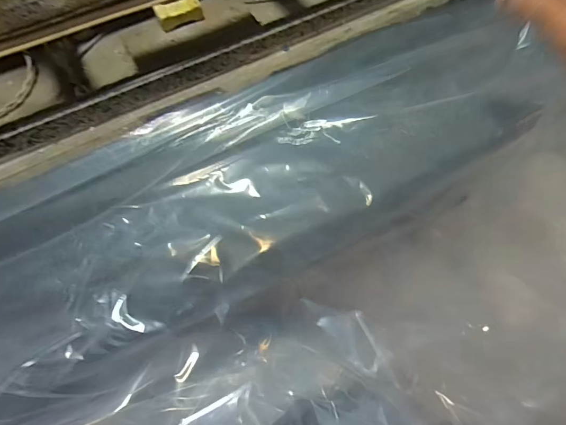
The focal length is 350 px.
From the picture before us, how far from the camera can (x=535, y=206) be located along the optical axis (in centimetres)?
54.2

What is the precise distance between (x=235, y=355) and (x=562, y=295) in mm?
484

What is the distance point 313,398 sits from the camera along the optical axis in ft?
1.177

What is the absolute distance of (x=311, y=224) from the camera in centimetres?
36.8

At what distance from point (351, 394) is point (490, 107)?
34.0cm

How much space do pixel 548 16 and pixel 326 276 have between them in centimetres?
29.4

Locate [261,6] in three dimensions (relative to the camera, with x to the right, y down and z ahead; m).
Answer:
(-0.025, -0.251, 0.446)

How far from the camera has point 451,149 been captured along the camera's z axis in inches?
14.94

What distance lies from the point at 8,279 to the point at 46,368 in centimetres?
8.0

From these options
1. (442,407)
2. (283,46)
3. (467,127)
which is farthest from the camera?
(283,46)

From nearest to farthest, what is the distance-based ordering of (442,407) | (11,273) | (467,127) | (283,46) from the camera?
(11,273) < (442,407) < (467,127) < (283,46)

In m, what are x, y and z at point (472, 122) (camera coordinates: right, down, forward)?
(0.206, -0.098, 0.377)

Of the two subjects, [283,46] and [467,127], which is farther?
[283,46]

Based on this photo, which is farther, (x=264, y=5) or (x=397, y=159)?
(x=264, y=5)

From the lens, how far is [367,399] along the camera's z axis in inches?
13.88

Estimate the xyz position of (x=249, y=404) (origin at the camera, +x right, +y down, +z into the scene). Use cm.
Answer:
(-3.2, 19.0, 34.4)

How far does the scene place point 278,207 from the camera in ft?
1.180

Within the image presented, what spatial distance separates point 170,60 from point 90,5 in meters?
0.093

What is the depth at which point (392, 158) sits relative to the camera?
1.218 ft

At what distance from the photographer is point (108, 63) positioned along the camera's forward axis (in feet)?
1.421

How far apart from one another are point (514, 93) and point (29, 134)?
0.503 metres

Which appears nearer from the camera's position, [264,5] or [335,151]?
[335,151]

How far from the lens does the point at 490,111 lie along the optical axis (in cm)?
37.6
